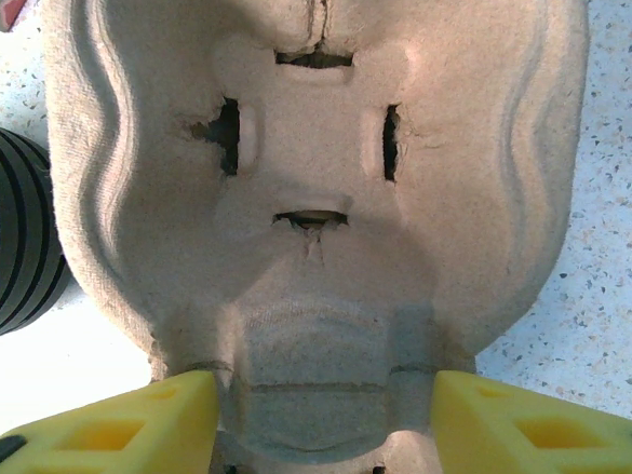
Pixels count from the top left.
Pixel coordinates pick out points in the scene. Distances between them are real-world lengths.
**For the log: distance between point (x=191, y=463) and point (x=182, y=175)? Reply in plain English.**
The 3D distance between point (x=191, y=463) and point (x=182, y=175) comes to 60 millimetres.

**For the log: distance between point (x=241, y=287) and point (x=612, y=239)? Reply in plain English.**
The 3D distance between point (x=241, y=287) and point (x=612, y=239) comes to 165 millimetres.

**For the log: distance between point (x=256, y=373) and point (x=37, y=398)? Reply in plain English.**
The 3D distance between point (x=256, y=373) and point (x=37, y=398) comes to 175 millimetres.

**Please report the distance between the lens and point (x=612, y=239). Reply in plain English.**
Relative to the camera, point (x=612, y=239) sits at a depth of 177 millimetres.

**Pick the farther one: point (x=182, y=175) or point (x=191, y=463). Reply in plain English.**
Of point (x=182, y=175) and point (x=191, y=463), the one sitting further away is point (x=182, y=175).

